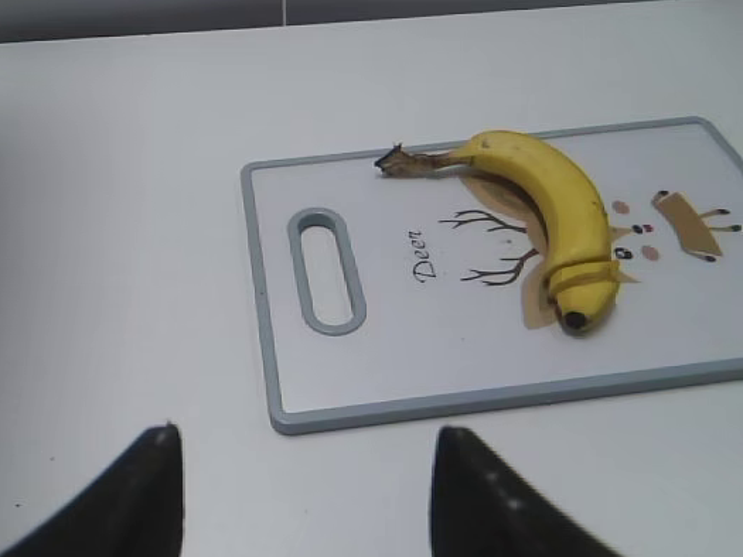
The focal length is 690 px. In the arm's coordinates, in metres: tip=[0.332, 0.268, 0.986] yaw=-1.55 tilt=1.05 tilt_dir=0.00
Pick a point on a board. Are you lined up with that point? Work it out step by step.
Board: pixel (449, 330)
Spot straight below the gripper: below the picture
Error right in the picture ≈ 0.098 m
Error up in the picture ≈ 0.200 m
Picture right, in the arm's axes = (cos(yaw), sin(yaw)) = (cos(-1.55), sin(-1.55)) = (0.021, -1.000)
Picture up, in the arm's axes = (-sin(yaw), cos(yaw)) = (1.000, 0.021)
Move = error right * picture right + error up * picture up = 0.098 * (0.021, -1.000) + 0.200 * (1.000, 0.021) = (0.202, -0.094) m
Target = tip + move = (0.332, 0.268) + (0.202, -0.094) = (0.534, 0.174) m
Distance to move = sqrt(0.202^2 + (-0.094)^2) = 0.223 m
Lined up (within 0.02 m)? 0.223 >= 0.02, so no
